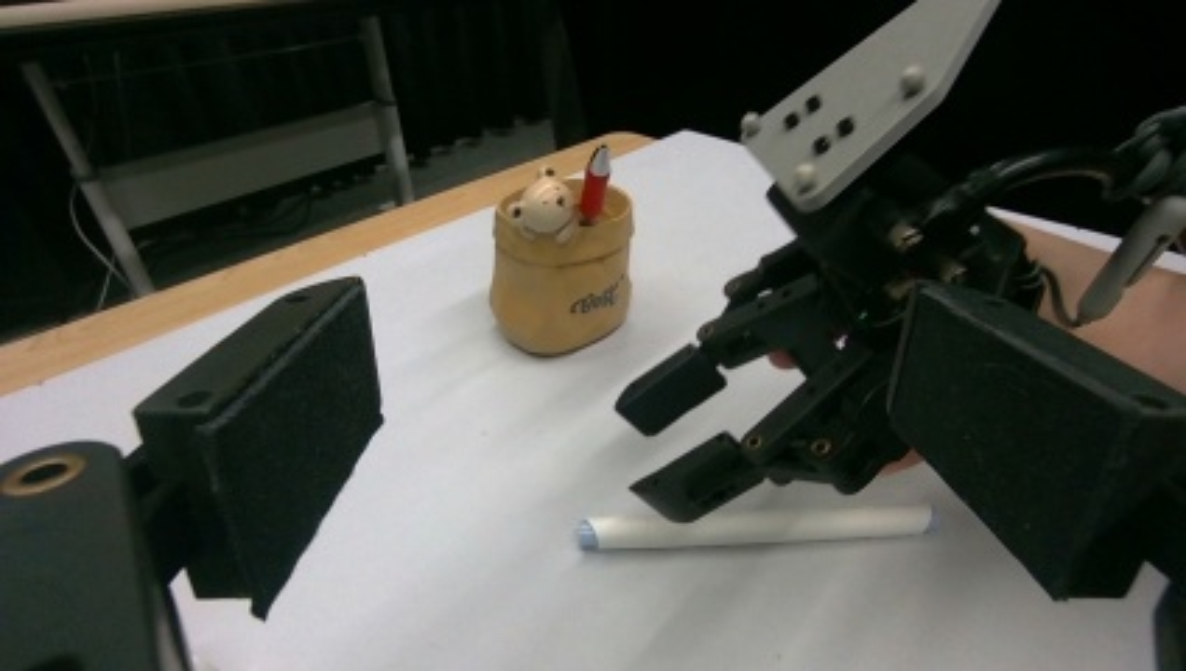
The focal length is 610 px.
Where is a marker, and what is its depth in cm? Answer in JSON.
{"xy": [756, 527], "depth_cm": 24.5}
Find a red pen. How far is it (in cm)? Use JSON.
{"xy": [599, 163], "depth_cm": 26.7}
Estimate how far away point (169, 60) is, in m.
1.668
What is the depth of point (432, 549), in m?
0.249
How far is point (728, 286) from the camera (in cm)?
24.1
